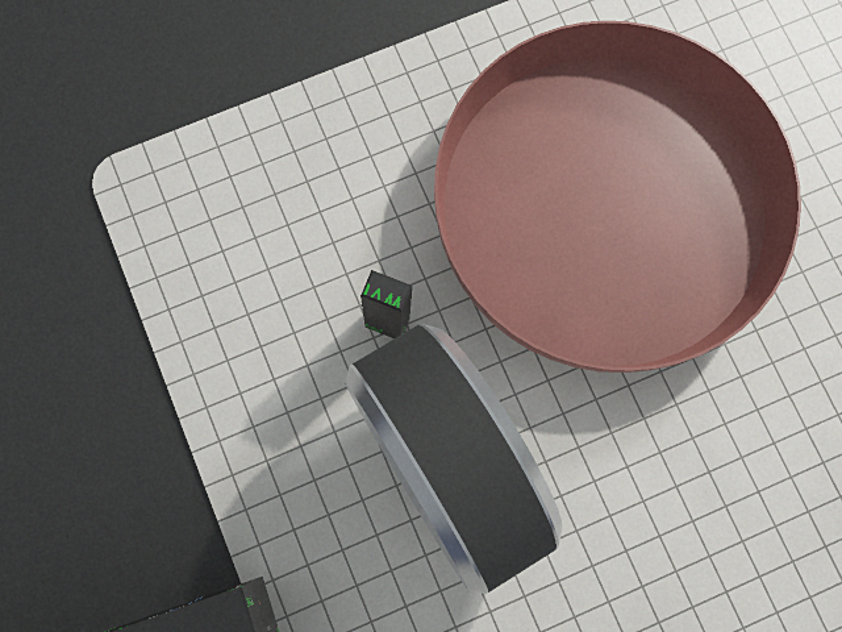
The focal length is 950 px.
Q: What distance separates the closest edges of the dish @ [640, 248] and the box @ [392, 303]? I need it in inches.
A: 0.8 inches
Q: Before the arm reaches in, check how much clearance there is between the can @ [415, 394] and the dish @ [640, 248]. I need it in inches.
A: 0.8 inches
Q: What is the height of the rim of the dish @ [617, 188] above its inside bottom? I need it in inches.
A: 0.9 inches
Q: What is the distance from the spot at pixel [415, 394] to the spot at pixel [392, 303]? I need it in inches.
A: 1.6 inches
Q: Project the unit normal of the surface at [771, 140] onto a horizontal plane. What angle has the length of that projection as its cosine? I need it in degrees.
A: 6°
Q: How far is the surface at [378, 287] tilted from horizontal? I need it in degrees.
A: 0°
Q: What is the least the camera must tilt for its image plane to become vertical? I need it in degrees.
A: 78°
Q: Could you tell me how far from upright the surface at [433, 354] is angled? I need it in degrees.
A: 48°
